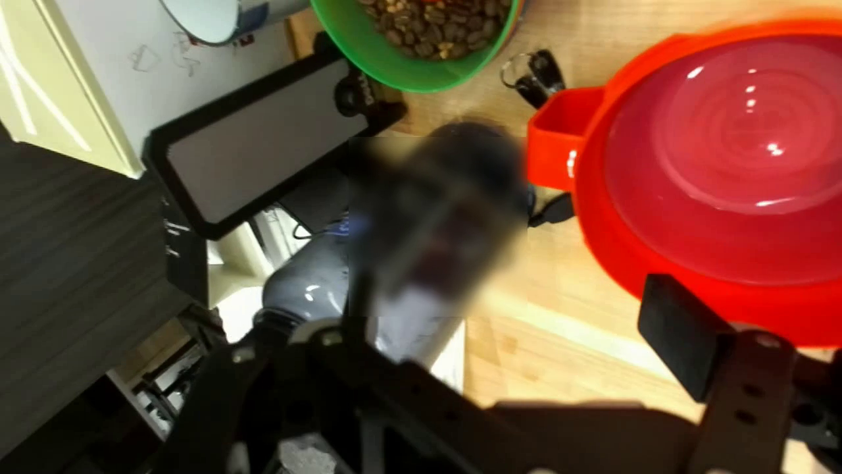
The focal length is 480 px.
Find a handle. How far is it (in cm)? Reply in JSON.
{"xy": [560, 122], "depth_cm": 23.7}
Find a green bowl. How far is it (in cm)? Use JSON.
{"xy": [410, 74], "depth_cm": 26.3}
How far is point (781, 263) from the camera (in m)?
0.241
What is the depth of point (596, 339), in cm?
38.1
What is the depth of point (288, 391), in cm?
10.9
